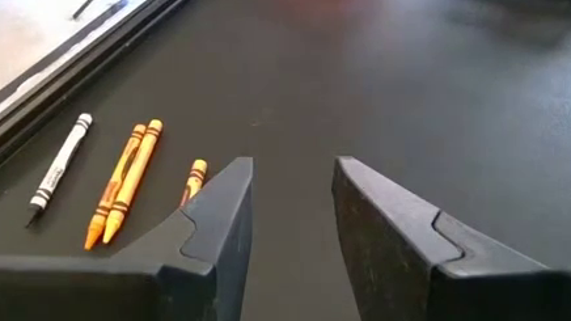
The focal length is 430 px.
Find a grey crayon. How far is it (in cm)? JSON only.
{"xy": [56, 173], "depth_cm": 26.7}
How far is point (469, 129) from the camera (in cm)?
28.2
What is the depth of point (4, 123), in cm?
29.2
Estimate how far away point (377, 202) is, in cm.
7.6
